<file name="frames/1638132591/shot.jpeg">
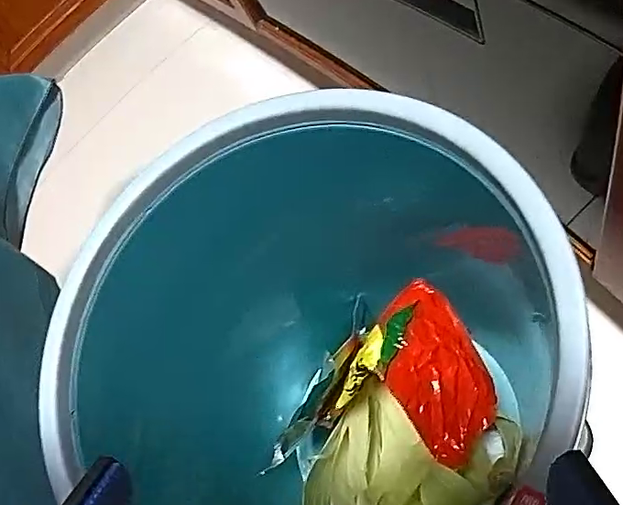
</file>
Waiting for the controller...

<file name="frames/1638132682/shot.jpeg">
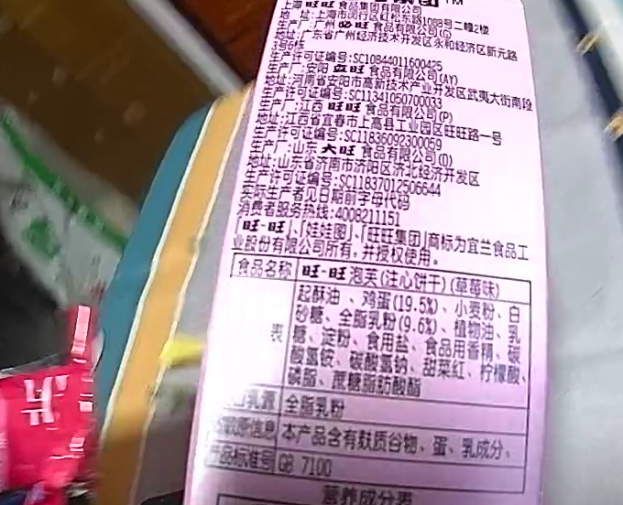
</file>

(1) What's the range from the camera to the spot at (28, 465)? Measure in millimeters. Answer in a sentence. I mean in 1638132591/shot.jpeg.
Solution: The estimated depth of the spot at (28, 465) from the camera is 224 mm.
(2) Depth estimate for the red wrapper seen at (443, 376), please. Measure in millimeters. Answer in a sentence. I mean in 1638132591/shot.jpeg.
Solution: From the lens, the red wrapper seen at (443, 376) is about 302 mm away.
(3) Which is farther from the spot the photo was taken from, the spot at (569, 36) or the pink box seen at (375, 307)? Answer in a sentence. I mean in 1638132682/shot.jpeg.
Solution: Of the spot at (569, 36) and the pink box seen at (375, 307), the more remote from the camera is the spot at (569, 36).
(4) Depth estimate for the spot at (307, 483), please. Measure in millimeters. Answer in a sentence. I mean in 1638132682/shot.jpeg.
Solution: The spot at (307, 483) is at a depth of 70 mm.
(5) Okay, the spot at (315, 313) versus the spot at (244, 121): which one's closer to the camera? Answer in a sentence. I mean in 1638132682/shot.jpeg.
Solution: Of the spot at (315, 313) and the spot at (244, 121), the camera is closer to the spot at (315, 313).
